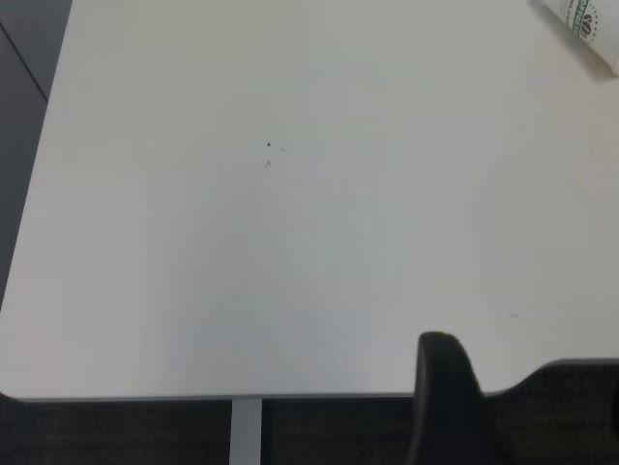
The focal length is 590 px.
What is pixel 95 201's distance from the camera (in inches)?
21.72

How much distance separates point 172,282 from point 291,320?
11.0cm

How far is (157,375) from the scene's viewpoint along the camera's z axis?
1.578 ft

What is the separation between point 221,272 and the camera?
519mm

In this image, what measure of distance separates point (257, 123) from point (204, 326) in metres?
0.212

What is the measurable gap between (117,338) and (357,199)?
24.2 cm

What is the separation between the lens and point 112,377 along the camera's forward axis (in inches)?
18.95

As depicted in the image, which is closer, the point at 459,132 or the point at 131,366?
the point at 131,366

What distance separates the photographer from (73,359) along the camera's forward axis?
0.488 meters

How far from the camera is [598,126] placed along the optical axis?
1.895 feet

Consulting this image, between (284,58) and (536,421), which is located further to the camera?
(536,421)

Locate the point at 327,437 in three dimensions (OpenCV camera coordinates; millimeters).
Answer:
(25, 436, 1311)

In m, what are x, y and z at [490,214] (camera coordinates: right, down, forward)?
(0.158, -0.023, 0.539)

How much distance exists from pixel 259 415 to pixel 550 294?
3.122ft

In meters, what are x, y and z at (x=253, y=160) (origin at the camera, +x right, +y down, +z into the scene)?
(-0.060, -0.076, 0.569)

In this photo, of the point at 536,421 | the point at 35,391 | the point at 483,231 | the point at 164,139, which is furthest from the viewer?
the point at 536,421

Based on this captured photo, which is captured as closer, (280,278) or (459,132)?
(280,278)

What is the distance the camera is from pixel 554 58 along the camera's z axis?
61.5 cm

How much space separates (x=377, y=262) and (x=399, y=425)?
0.899m

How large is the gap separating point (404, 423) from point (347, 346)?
90.7cm

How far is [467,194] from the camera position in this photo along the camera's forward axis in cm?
54.8

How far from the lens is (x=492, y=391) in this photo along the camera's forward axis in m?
0.472

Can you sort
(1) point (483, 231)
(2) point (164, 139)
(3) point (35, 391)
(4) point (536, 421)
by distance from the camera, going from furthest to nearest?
1. (4) point (536, 421)
2. (2) point (164, 139)
3. (1) point (483, 231)
4. (3) point (35, 391)
